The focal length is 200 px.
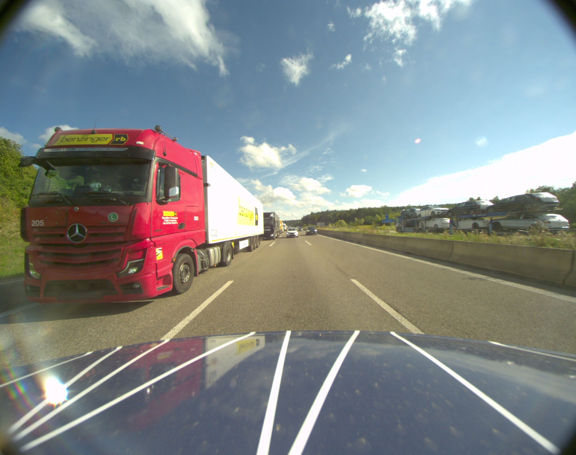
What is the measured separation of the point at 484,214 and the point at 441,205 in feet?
19.2

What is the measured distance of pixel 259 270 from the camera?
820cm

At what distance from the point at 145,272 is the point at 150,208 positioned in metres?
1.23

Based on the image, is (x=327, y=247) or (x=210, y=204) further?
(x=327, y=247)

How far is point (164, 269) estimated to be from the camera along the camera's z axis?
427 centimetres

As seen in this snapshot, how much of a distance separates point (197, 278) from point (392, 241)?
12111mm

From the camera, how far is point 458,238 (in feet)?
32.1

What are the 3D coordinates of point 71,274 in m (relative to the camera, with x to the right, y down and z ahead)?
(-4.05, 0.82, 3.77)

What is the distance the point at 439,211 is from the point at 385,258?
808 inches

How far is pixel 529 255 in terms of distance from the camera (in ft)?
18.7

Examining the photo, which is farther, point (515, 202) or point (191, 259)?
point (515, 202)

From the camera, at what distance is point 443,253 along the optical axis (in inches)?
350

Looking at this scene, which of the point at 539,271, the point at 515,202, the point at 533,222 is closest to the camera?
the point at 539,271

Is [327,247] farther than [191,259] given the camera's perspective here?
Yes

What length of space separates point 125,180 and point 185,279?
309cm

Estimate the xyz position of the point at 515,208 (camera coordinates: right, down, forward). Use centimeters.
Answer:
(1833, -176, 1637)

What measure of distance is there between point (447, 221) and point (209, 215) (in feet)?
89.6

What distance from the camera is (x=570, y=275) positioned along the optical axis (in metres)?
2.32

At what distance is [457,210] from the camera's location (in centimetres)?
2291

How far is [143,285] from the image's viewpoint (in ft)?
12.4

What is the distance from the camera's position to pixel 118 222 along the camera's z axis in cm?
366

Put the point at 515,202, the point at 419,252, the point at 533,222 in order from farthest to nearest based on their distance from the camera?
1. the point at 515,202
2. the point at 533,222
3. the point at 419,252

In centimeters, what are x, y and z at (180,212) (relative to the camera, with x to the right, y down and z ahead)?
(-268, -42, 497)
